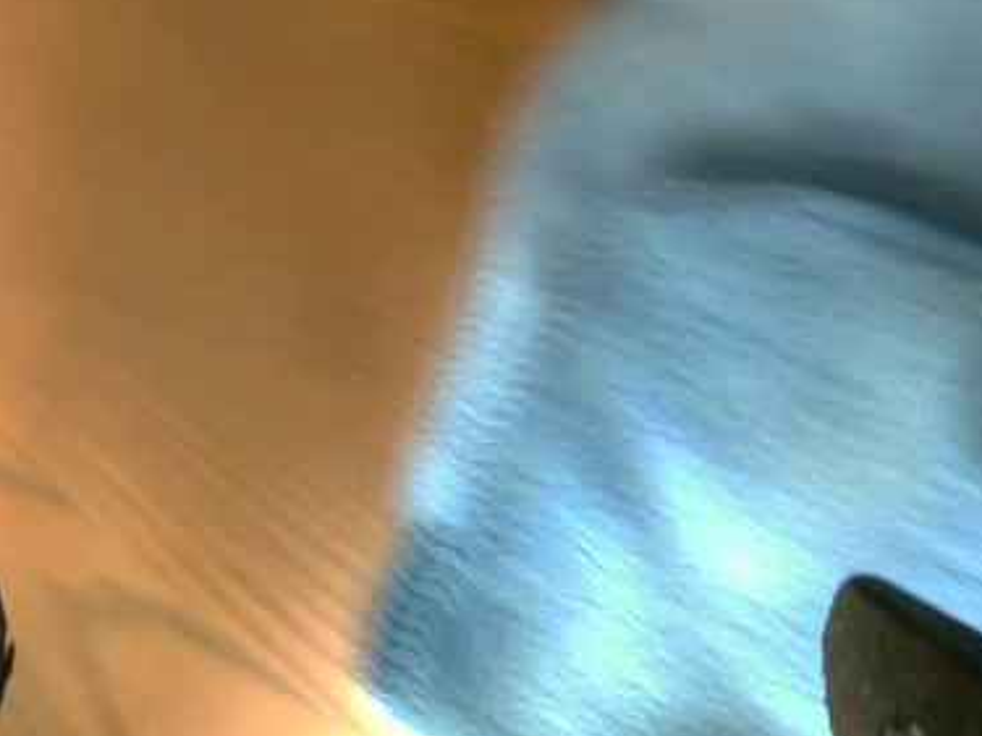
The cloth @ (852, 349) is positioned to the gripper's right.
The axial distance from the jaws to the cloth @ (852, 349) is 6 cm.
